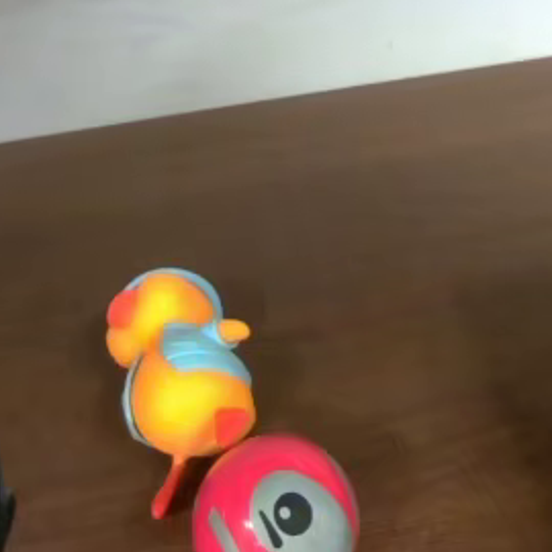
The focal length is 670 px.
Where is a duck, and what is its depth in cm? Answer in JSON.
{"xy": [174, 375], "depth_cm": 27.3}
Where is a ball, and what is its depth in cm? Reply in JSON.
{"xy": [272, 518], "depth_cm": 21.3}
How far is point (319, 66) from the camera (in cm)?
61.9
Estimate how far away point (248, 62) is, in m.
0.607
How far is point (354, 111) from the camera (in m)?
0.579
